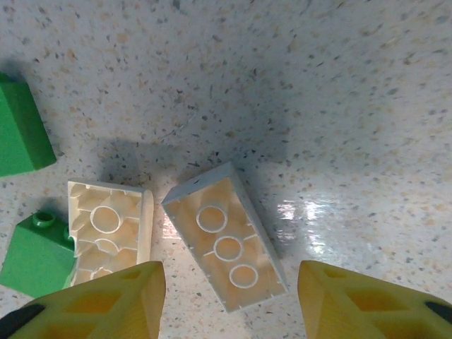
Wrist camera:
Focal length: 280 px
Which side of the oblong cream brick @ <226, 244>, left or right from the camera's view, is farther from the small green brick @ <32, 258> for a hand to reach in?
right
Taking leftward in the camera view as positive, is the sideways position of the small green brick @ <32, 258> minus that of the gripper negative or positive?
positive
